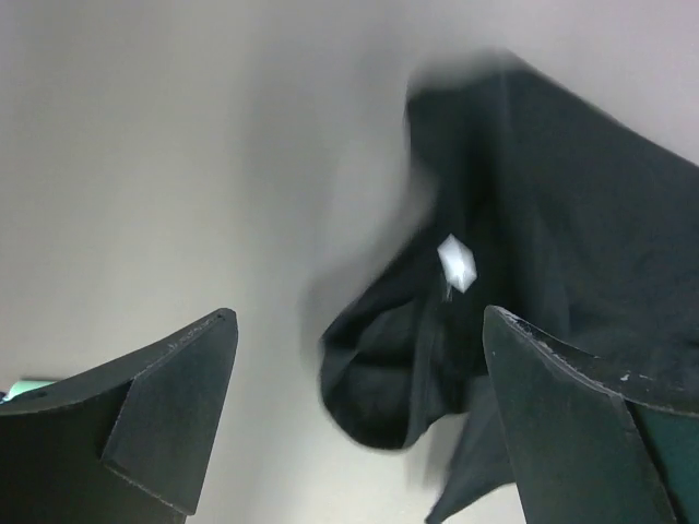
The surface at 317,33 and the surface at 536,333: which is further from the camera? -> surface at 317,33
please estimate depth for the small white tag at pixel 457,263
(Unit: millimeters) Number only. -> 275
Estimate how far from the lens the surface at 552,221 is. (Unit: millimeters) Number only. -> 277
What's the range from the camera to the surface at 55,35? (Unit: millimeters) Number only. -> 255
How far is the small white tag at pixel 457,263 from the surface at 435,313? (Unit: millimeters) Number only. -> 36
